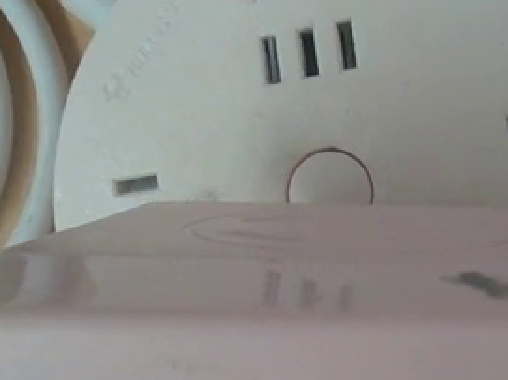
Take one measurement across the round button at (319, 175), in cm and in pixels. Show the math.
Actual size ~ 1.3 cm
Edge pixels: (291, 175), (370, 175)
Apparent size = 370 - 291 = 79 px
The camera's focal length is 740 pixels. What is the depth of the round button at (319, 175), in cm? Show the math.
Distance from the camera = focal length * actual size / apparent size = 740 * 1.3 / 79 = 12.2 cm
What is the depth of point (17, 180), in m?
0.162
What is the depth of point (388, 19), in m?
0.114
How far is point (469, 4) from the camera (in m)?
0.111
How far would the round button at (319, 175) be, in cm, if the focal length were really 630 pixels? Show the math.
Distance from the camera = focal length * actual size / apparent size = 630 * 1.3 / 79 = 10.4 cm
